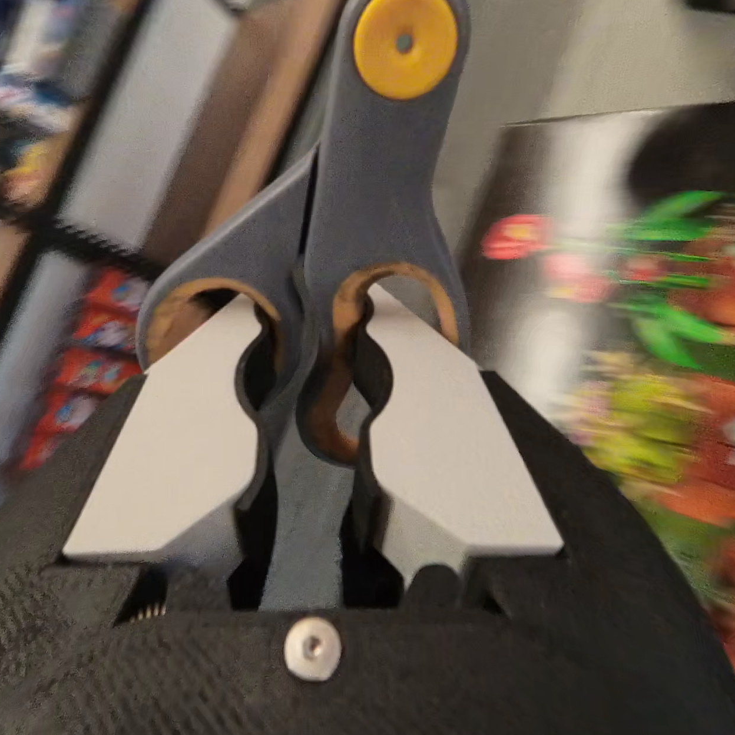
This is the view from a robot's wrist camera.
The estimated depth of the spot at (267, 30) from the camera is 1730 millimeters.
A straight line from the spot at (406, 190) to the spot at (369, 48) would be 27 millimeters long.
Of the spot at (401, 698) and the spot at (406, 190), the camera is closer to the spot at (401, 698).
The camera depth at the spot at (354, 129) is 88 millimeters.
Comparing the spot at (521, 597) and the spot at (482, 157), the smaller distance from the camera belongs to the spot at (521, 597).
